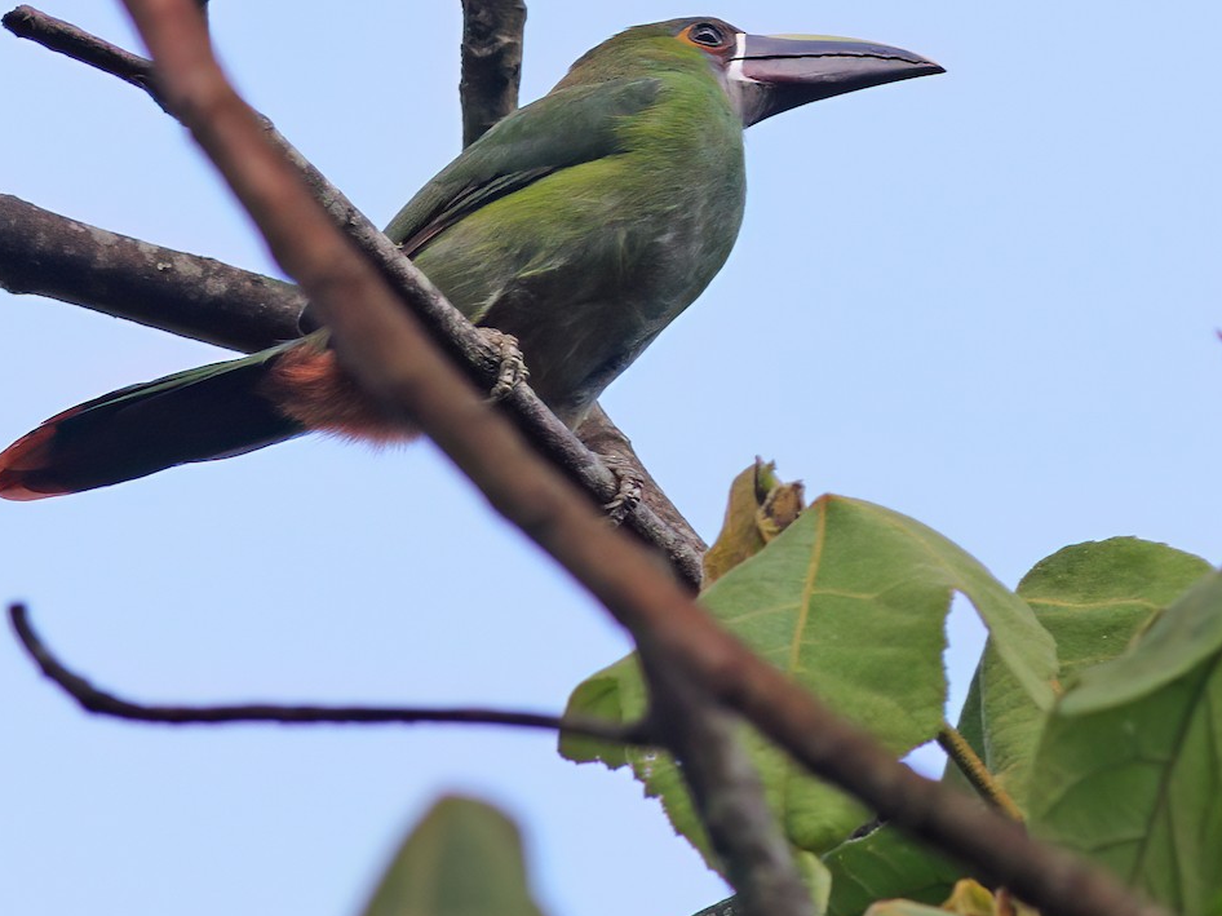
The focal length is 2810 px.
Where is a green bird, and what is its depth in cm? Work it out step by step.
Location: (505, 249)
Edge pixels: (9, 498), (893, 48)
Span in the image = √((893 - 9)² + (498 - 48)²) = 992 px
Real span ≈ 32.5 cm
Distance = focal length × real span / span in the image = 2810 × 32.5 / 992 = 92.1 cm
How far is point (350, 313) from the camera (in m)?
0.269
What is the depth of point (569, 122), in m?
0.963
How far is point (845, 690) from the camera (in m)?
0.415
